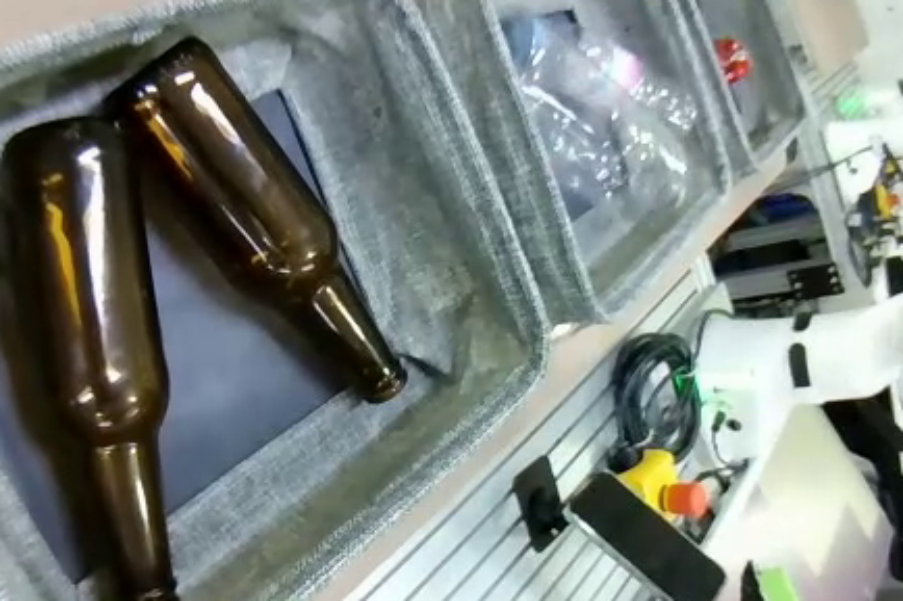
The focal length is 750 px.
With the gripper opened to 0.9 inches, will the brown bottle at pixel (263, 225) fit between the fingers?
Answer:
No
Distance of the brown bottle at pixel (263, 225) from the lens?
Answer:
~12.4 inches
